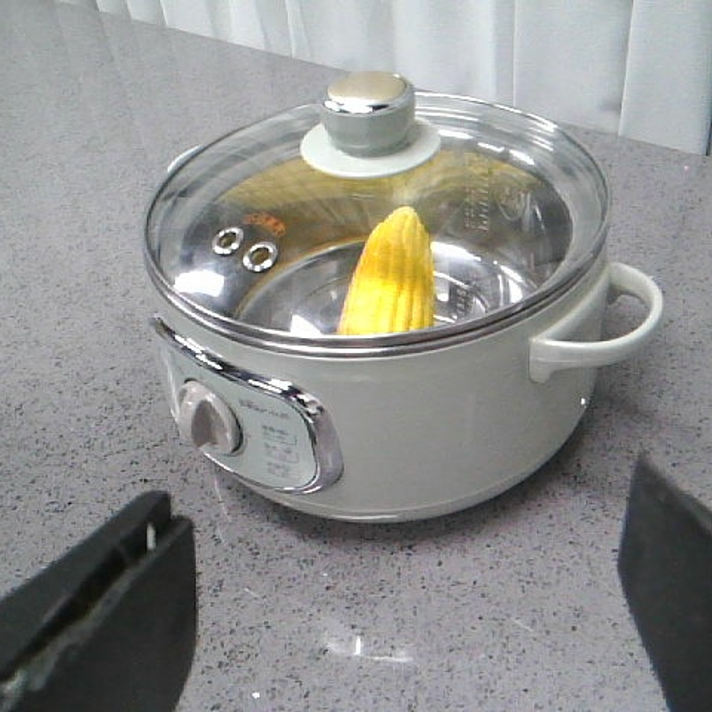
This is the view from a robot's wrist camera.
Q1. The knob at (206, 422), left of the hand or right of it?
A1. Left.

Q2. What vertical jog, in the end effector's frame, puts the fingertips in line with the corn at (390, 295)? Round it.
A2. Down 4 centimeters.

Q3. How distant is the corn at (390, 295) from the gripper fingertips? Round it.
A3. ~28 centimeters.

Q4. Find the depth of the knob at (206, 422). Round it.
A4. ~34 centimeters.

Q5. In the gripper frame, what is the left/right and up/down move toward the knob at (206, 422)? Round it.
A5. Left 9 centimeters, down 8 centimeters.

